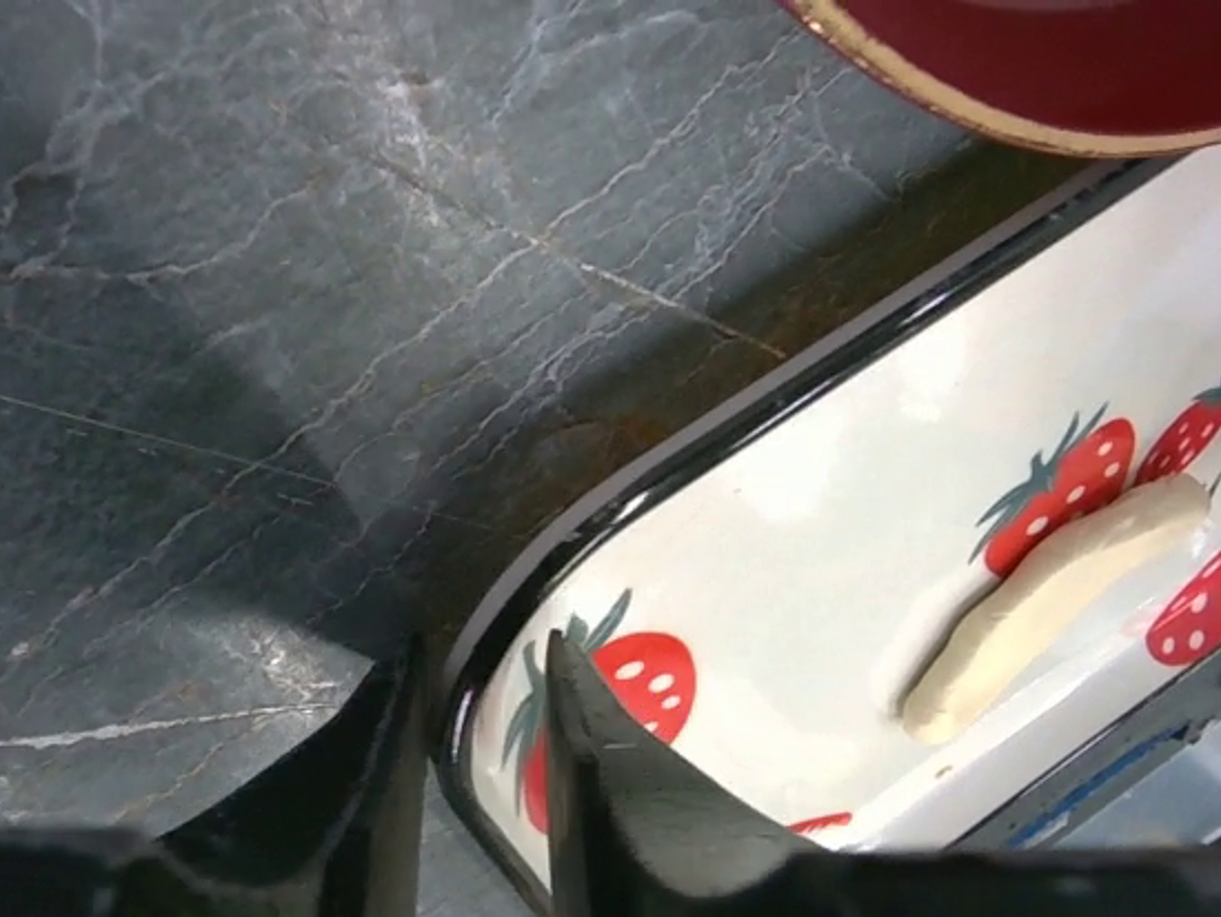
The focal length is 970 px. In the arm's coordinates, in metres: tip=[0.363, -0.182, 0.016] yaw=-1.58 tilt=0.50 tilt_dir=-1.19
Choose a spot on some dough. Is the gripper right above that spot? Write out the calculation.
Dough: pixel (1102, 545)
Going straight down, the gripper lands at: (486, 655)
Error right in the image: about 0.172 m
Error up in the image: about -0.044 m, ignoring height (the point only appears above the landing spot because of the viewpoint)
Image right, in the arm's axes = (cos(yaw), sin(yaw)) = (cos(-1.58), sin(-1.58)) = (-0.009, -1.000)
Image up, in the arm's axes = (-sin(yaw), cos(yaw)) = (1.000, -0.009)
Move = error right * image right + error up * image up = 0.172 * (-0.009, -1.000) + (-0.044) * (1.000, -0.009) = (-0.046, -0.172) m
New position = tip + move = (0.363, -0.182) + (-0.046, -0.172) = (0.317, -0.354) m
Length of the move = sqrt((-0.046)^2 + (-0.172)^2) = 0.178 m
Lined up (within 0.02 m)? 0.178 >= 0.02, so no
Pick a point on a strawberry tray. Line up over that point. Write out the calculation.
Strawberry tray: pixel (1173, 331)
Going straight down, the gripper lands at: (486, 655)
Error right in the image: about 0.166 m
Error up in the image: about 0.014 m
Image right, in the arm's axes = (cos(yaw), sin(yaw)) = (cos(-1.58), sin(-1.58)) = (-0.009, -1.000)
Image up, in the arm's axes = (-sin(yaw), cos(yaw)) = (1.000, -0.009)
Move = error right * image right + error up * image up = 0.166 * (-0.009, -1.000) + 0.014 * (1.000, -0.009) = (0.013, -0.166) m
New position = tip + move = (0.363, -0.182) + (0.013, -0.166) = (0.376, -0.348) m
Length of the move = sqrt(0.013^2 + (-0.166)^2) = 0.167 m
Already lined up (within 0.02 m)? 0.167 >= 0.02, so no
